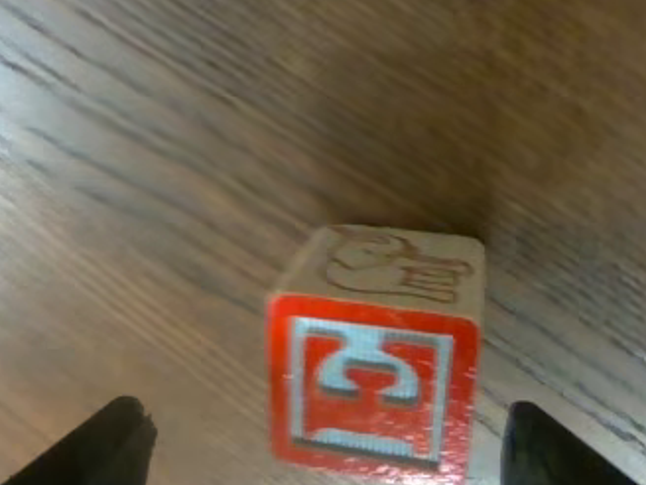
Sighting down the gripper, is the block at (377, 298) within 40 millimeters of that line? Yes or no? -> Yes
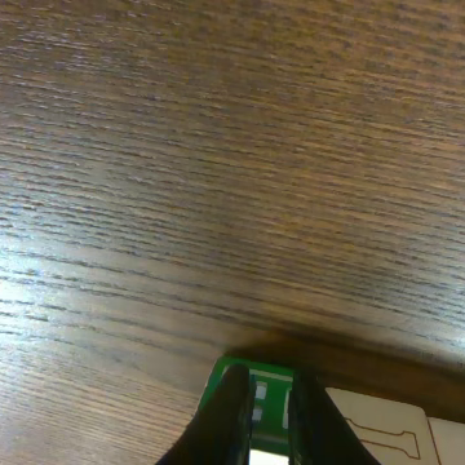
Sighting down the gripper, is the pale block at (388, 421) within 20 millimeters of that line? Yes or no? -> No
